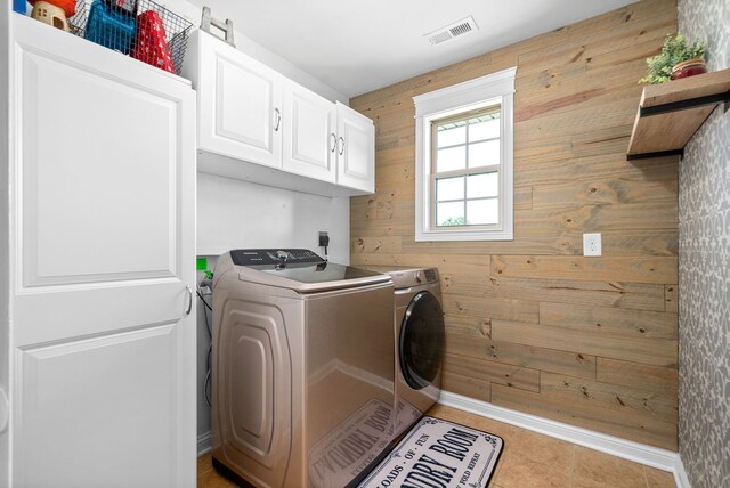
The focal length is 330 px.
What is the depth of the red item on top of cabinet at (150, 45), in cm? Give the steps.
Endpoints: (151, 10), (166, 71)
True span ≈ 25.7 cm
Span in the image = sqrt((166 - 151)^2 + (71 - 10)^2) = 63 px
Distance from the camera = focal length * true span / span in the image = 330 * 25.7 / 63 = 134.6 cm
